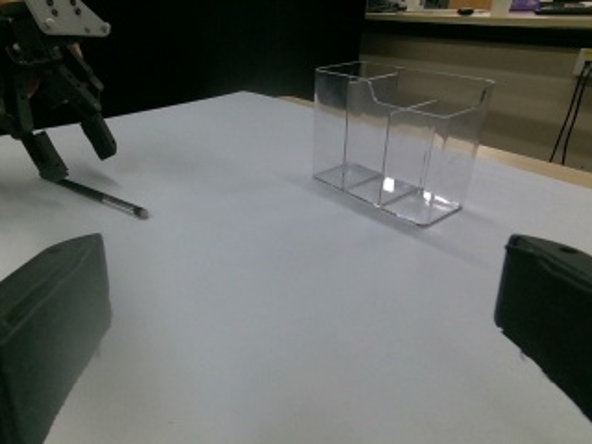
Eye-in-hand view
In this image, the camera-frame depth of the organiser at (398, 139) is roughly 295mm.
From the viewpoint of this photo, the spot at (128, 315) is 220mm away.
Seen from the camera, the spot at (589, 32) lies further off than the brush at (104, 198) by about 564mm.
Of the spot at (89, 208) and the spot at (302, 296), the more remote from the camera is the spot at (89, 208).
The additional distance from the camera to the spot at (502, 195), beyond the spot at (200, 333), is 145mm.
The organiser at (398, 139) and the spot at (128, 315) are 215mm apart.
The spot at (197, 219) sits 315mm from the camera.
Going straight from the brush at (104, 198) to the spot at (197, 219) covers 88mm.
